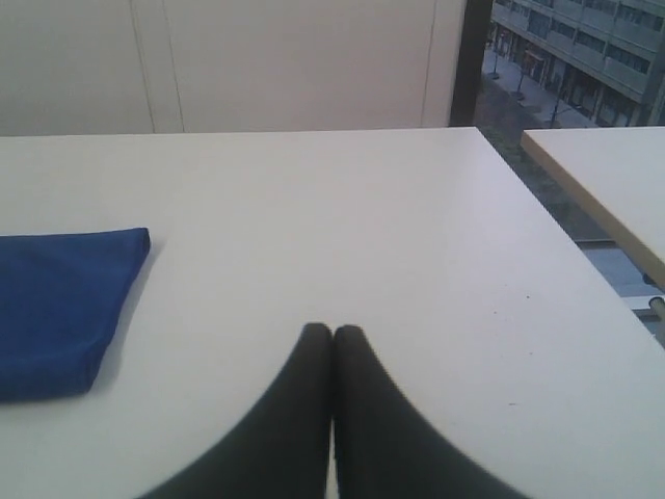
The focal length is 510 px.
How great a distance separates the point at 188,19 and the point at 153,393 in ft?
2.82

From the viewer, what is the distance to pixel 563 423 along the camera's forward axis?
32.1 centimetres

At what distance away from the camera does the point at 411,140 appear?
718 millimetres

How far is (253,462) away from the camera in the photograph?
0.214ft

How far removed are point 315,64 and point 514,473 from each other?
0.94 metres

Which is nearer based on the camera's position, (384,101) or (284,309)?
(284,309)

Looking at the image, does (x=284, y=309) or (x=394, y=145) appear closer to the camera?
(x=284, y=309)

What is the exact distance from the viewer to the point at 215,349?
0.37 m

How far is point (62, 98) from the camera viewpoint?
1065mm

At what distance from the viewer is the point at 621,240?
54.6 centimetres

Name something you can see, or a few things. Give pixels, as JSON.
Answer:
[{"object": "window", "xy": [566, 62]}]

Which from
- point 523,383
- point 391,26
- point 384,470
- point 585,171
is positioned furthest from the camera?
point 391,26

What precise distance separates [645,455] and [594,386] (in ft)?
0.17

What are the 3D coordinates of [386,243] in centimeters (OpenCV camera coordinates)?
(5.3, 1.6, 49.5)

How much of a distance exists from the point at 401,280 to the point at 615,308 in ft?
0.56

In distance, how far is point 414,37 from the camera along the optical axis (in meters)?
1.07

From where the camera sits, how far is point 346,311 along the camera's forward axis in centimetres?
41.0

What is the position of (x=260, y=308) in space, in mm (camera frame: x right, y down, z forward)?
(-57, 65, 413)
